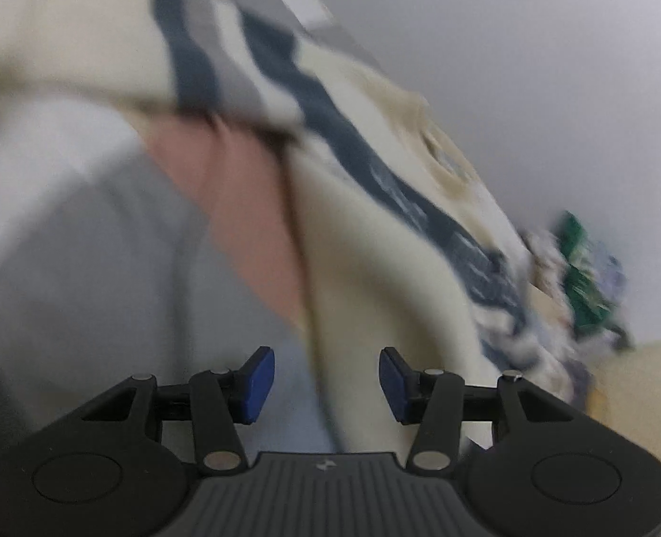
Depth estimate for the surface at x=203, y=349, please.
0.186 metres.
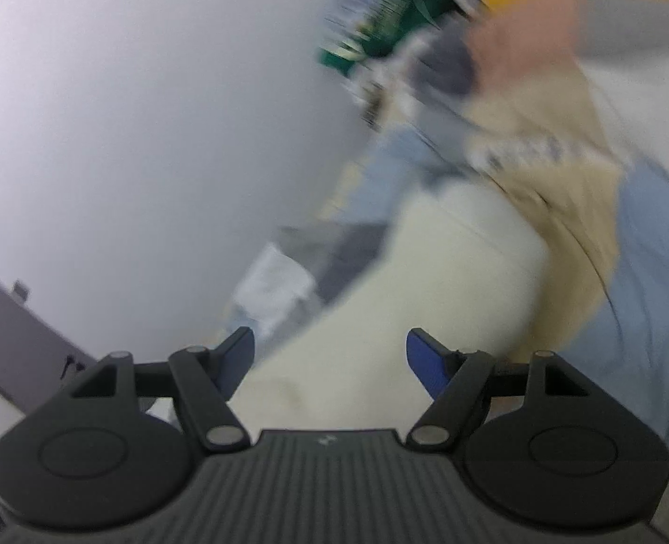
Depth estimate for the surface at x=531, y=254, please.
0.204 metres.
